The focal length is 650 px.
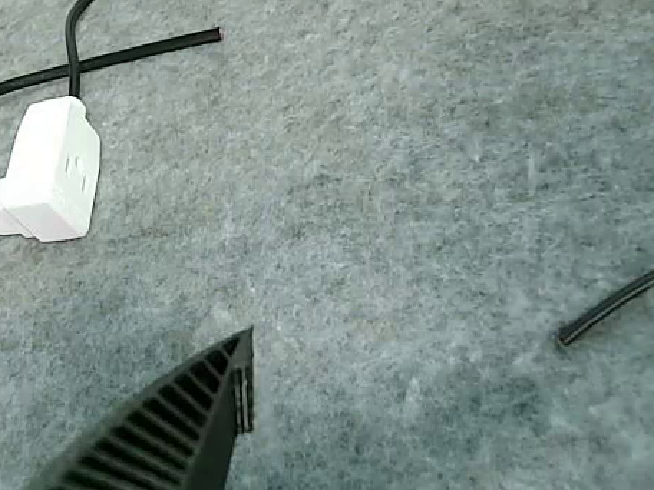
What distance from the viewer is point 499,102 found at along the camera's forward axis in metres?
0.21

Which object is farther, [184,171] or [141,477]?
[184,171]

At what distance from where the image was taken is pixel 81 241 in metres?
0.23

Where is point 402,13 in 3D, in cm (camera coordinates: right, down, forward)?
(2.7, -8.4, 24.0)

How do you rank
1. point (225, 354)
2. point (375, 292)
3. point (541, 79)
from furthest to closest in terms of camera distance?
1. point (541, 79)
2. point (375, 292)
3. point (225, 354)

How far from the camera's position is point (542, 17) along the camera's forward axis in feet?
0.72

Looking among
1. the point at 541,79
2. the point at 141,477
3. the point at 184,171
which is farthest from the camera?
the point at 184,171

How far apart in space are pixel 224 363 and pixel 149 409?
2.1 centimetres

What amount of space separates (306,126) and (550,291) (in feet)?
0.33

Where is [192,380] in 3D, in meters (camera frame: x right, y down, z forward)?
(-0.024, 0.024, 0.112)

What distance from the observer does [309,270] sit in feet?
0.65

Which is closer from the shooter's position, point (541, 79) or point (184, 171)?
point (541, 79)

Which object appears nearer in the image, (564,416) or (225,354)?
(225,354)

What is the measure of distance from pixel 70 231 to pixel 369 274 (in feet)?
0.36

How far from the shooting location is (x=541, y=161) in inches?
7.64

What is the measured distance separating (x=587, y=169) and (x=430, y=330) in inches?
2.52

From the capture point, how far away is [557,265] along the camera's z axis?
177 mm

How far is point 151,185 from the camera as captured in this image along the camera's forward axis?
9.20 inches

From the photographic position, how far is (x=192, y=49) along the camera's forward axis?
0.871 feet

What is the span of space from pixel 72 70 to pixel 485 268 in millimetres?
196

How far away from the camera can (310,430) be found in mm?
172

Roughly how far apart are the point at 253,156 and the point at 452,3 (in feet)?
0.29

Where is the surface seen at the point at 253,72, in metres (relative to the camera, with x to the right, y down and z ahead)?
(-0.028, -0.066, 0.248)
